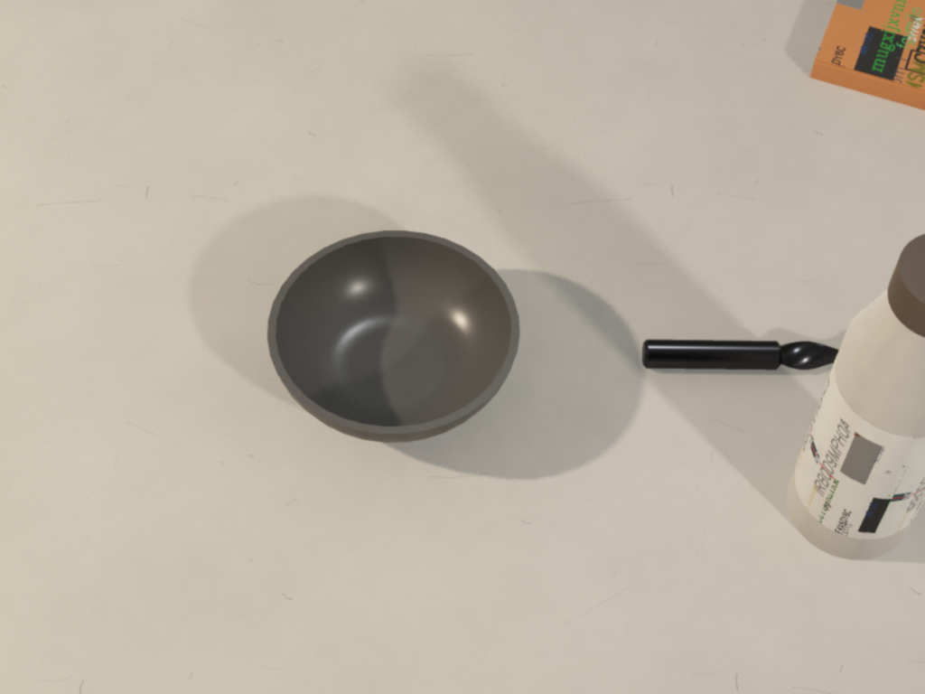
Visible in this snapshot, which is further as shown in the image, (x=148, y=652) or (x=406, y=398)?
(x=406, y=398)

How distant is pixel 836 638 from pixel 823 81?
0.859 feet

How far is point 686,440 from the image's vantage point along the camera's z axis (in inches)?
21.73

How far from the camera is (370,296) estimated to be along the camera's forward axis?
0.577 metres

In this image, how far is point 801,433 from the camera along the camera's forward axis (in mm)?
555

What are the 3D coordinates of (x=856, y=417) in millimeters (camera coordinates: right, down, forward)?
(120, 21, 466)

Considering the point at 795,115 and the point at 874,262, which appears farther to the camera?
the point at 795,115

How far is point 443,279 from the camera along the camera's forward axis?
1.881 feet

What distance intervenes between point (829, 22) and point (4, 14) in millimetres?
362

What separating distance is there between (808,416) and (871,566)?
63 mm

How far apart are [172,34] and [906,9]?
322 millimetres

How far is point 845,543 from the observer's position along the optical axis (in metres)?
0.517

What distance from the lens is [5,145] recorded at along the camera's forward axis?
630 millimetres

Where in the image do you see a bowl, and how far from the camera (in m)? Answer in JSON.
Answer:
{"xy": [393, 335], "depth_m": 0.572}

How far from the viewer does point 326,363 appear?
563 mm

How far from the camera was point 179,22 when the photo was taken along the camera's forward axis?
2.212 feet

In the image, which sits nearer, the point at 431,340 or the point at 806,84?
the point at 431,340

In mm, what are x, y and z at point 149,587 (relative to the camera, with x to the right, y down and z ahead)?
(-105, 81, 514)
